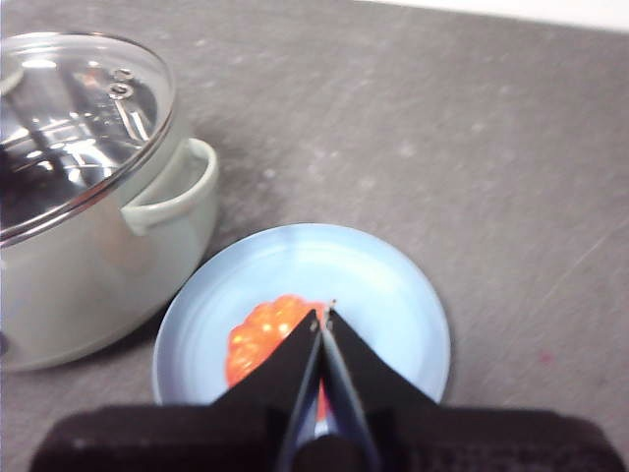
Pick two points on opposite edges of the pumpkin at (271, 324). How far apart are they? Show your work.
Real size ≈ 6.0 cm
Edges: (226, 361), (304, 299)
Apparent size = sqrt((304 - 226)^2 + (361 - 299)^2) = 100 px
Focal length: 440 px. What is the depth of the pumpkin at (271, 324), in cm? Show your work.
Depth = focal length * real size / apparent size = 440 * 6.0 / 100 = 26.4 cm
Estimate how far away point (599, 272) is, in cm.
35.4
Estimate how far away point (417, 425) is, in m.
0.055
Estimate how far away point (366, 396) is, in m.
0.081
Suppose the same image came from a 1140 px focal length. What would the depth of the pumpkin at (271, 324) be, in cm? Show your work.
Depth = focal length * real size / apparent size = 1140 * 6.0 / 100 = 68.4 cm
